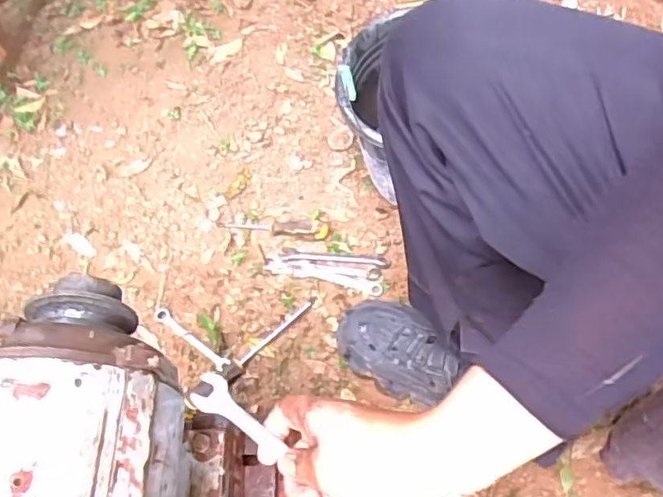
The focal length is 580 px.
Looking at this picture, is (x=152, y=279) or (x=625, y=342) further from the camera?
(x=152, y=279)

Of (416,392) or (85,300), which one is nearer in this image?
(85,300)

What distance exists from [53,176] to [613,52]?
91.7 centimetres

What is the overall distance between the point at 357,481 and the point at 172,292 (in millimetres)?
626

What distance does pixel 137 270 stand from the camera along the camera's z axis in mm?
928

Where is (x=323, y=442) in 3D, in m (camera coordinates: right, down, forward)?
(-0.005, 0.117, 0.348)

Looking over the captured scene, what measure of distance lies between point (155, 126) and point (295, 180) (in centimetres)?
29.5

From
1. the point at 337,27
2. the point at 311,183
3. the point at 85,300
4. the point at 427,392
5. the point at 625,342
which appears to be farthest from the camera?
the point at 337,27

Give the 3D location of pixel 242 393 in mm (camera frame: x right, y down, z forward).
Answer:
(-125, 203, 808)

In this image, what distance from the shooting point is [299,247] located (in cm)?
91.3

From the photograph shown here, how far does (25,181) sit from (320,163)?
518mm

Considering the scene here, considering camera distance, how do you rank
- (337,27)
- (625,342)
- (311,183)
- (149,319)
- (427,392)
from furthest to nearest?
(337,27), (311,183), (149,319), (427,392), (625,342)

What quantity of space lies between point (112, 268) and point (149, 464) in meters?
0.665

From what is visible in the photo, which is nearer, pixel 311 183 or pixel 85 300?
pixel 85 300

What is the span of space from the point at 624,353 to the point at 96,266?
2.700 feet

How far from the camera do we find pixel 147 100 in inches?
43.21

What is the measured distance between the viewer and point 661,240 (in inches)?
11.66

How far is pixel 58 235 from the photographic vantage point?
3.169 feet

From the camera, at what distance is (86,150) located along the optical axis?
1047 millimetres

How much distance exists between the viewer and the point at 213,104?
3.552 feet

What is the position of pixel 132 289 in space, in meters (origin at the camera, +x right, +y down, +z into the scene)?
(-0.314, 0.064, 0.913)

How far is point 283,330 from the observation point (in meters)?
0.851

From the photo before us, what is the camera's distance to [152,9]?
1.210m
